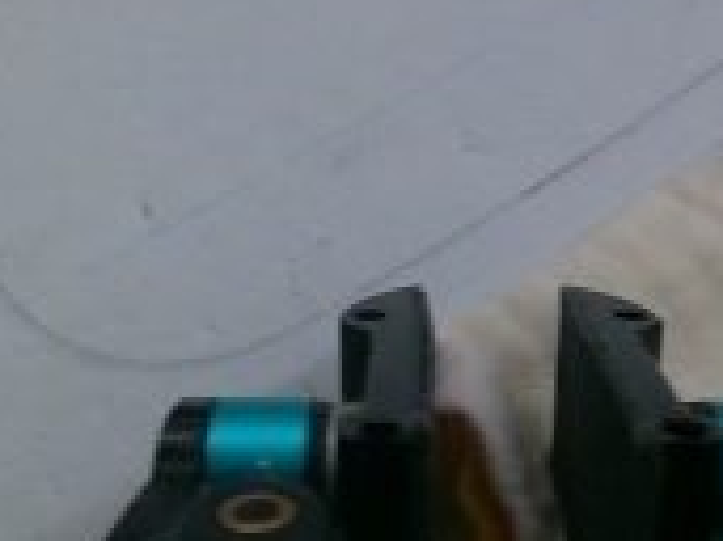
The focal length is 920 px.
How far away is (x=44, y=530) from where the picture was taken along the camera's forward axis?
0.106 m

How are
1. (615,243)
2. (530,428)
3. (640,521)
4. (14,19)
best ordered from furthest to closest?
(14,19), (615,243), (530,428), (640,521)

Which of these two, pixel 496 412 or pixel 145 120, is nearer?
pixel 496 412

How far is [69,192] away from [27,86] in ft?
0.075

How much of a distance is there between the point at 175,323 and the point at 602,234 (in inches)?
2.36

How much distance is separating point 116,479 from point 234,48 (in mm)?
75

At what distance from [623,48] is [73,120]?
0.293ft

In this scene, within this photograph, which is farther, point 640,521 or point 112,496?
point 112,496

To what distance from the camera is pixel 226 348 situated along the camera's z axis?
0.120 meters

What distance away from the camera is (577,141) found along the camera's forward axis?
0.142m

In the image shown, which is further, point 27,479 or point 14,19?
point 14,19

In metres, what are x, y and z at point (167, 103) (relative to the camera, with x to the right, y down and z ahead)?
(-0.030, -0.025, 0.144)

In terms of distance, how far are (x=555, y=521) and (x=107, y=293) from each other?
67mm

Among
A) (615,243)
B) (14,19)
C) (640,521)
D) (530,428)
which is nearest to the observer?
(640,521)

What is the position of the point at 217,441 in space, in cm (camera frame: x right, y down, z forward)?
(-1.2, 1.5, 7.9)

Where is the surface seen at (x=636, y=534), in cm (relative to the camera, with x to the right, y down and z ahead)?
(2.2, 2.1, 7.1)

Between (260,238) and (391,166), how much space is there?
2.3 centimetres

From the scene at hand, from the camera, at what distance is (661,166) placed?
140mm

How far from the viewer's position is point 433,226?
13.2cm

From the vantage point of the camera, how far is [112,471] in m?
0.110

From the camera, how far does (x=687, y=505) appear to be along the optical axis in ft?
0.226

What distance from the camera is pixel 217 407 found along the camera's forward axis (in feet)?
0.271

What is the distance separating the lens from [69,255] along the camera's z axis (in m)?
0.128
